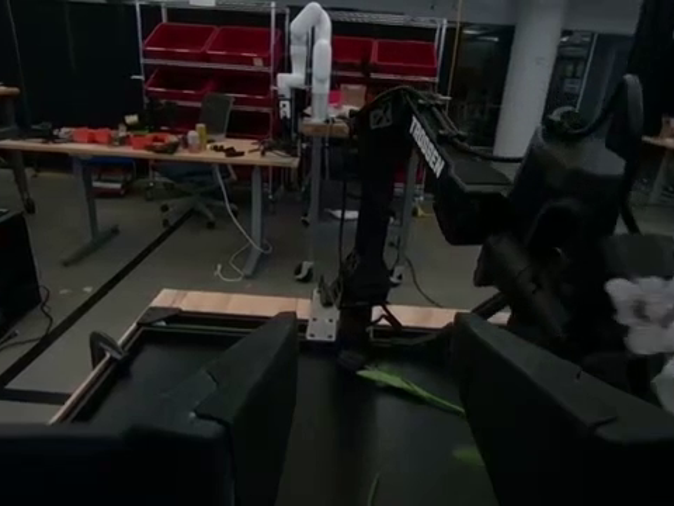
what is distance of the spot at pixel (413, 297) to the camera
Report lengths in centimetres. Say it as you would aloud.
Two hundred ninety-two centimetres
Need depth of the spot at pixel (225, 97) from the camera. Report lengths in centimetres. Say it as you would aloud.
Three hundred forty centimetres
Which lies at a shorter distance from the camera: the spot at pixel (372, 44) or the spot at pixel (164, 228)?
The spot at pixel (164, 228)
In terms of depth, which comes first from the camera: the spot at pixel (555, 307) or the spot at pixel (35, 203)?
The spot at pixel (555, 307)
